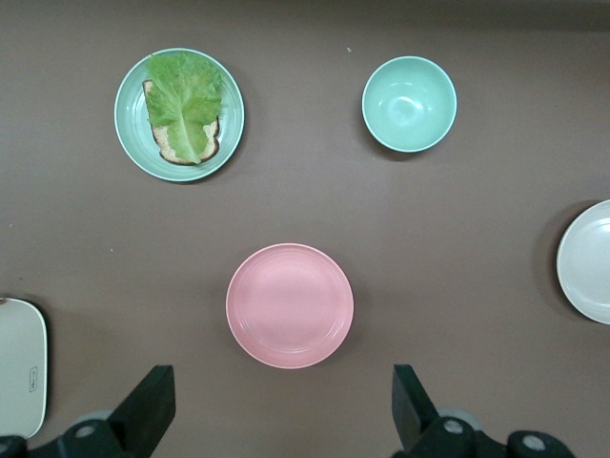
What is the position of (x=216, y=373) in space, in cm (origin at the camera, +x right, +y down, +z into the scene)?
(-15.1, 23.2, 60.8)

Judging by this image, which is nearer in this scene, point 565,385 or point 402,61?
point 402,61

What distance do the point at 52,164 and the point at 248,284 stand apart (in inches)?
14.55

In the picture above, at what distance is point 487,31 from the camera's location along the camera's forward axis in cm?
56.0

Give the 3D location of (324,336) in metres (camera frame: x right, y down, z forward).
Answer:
(0.026, 0.165, 0.590)

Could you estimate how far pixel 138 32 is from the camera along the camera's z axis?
0.57 metres

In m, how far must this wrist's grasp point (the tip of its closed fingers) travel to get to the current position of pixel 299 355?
0.45

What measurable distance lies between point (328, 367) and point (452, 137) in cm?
41.6

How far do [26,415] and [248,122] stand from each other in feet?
1.87

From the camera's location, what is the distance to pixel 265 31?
56.7cm

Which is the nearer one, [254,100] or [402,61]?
[402,61]

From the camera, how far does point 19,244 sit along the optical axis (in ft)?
1.97

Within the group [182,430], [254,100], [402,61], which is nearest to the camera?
[402,61]

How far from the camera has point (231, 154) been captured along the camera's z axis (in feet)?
1.84

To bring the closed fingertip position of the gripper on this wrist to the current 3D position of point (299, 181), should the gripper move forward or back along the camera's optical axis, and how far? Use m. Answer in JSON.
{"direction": "forward", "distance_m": 0.419}

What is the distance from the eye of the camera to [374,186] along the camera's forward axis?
1.905ft

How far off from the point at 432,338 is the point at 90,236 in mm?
579

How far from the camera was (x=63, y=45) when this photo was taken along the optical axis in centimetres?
57.5

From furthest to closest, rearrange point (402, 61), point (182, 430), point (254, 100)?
1. point (182, 430)
2. point (254, 100)
3. point (402, 61)

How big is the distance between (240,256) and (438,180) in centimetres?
33.5

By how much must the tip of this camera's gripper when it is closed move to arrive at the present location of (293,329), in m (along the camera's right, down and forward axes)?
(-0.014, 0.093, 0.431)

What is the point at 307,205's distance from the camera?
58.6 cm

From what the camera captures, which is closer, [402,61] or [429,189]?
[402,61]

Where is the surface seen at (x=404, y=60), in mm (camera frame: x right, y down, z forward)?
(140, -250, 532)

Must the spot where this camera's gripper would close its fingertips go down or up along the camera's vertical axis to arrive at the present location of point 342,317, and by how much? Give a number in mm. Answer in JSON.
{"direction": "down", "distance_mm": 70}

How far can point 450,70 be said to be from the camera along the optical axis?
1.854 feet

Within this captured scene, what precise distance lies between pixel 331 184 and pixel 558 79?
0.38 meters
